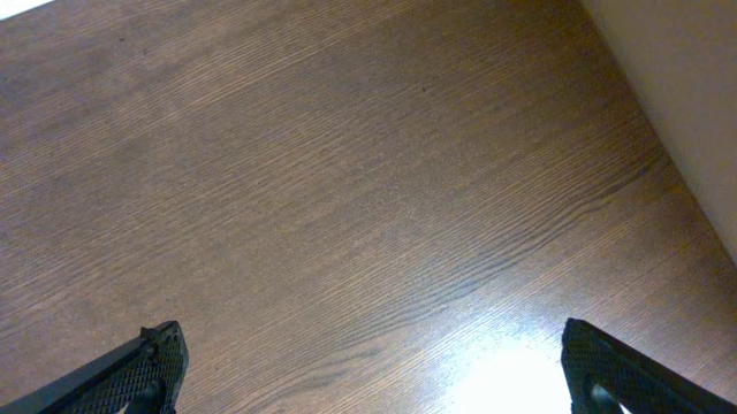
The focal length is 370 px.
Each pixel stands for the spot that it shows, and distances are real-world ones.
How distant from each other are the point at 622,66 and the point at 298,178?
369 millimetres

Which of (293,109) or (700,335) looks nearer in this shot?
(293,109)

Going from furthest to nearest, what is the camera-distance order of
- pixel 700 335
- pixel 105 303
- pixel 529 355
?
1. pixel 700 335
2. pixel 529 355
3. pixel 105 303

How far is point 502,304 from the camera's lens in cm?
35.8

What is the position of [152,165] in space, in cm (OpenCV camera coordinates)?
(-19.0, -3.6, 33.3)

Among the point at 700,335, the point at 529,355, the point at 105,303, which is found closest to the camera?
the point at 105,303

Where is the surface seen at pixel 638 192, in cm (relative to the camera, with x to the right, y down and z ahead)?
(28.9, -1.4, 39.1)

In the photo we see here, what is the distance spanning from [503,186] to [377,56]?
0.594ft

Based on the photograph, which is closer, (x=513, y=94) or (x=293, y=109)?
(x=293, y=109)

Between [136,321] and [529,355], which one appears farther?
[529,355]

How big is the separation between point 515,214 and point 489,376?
0.16m

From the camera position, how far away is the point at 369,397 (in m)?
0.33

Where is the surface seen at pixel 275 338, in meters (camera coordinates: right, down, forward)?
(-0.079, 0.117, 0.328)

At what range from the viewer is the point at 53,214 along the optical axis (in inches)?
12.51

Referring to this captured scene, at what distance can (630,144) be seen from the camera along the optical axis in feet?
1.30

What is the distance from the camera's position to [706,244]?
394mm

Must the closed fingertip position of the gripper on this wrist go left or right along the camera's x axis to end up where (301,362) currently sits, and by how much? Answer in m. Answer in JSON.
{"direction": "left", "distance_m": 0.056}

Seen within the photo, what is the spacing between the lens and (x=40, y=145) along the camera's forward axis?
32.3cm

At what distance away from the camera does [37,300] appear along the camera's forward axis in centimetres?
30.8

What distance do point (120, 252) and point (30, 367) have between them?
111 mm

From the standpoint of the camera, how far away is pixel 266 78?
35.5 cm

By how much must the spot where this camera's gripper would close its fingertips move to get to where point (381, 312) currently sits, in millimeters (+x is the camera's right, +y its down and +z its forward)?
(15, 63, 248)

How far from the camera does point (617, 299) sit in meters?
0.37

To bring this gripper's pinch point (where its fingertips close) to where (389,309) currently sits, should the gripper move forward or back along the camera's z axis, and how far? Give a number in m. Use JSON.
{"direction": "forward", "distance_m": 0.249}

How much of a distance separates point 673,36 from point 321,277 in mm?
393

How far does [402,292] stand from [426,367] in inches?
2.81

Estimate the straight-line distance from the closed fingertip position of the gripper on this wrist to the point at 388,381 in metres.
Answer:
0.27
